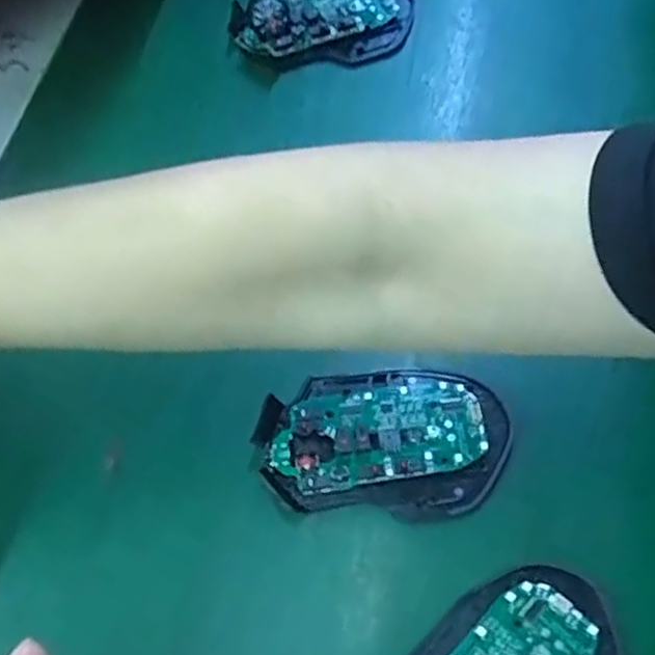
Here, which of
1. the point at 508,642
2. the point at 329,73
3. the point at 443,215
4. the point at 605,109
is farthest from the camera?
the point at 605,109

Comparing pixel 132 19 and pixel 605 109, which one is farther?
pixel 605 109

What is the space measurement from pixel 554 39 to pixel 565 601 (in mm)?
466

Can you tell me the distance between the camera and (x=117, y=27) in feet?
1.651

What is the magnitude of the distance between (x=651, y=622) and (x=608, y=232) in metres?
0.236

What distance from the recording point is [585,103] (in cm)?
62.4

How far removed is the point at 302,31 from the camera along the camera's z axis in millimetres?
452

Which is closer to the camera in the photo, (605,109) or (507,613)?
(507,613)

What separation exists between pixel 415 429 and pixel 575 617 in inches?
4.16

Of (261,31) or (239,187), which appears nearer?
(239,187)

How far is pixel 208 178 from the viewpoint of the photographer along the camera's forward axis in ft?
0.716

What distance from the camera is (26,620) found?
35.1 cm

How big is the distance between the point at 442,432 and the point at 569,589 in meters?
0.087

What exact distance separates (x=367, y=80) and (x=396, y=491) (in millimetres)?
256

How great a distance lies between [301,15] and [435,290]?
30.8 centimetres

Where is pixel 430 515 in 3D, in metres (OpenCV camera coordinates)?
(0.047, 0.086, 0.325)

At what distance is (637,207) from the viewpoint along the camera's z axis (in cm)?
17.2

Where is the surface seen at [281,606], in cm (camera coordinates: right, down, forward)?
(-2.3, 14.3, 36.4)

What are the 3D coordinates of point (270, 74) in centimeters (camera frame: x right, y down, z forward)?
(-3.4, -15.4, 45.5)

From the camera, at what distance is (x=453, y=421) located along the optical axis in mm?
333

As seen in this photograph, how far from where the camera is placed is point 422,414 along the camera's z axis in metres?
0.335

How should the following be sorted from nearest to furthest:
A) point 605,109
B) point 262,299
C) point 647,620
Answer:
point 262,299 < point 647,620 < point 605,109

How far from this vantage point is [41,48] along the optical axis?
0.470 metres
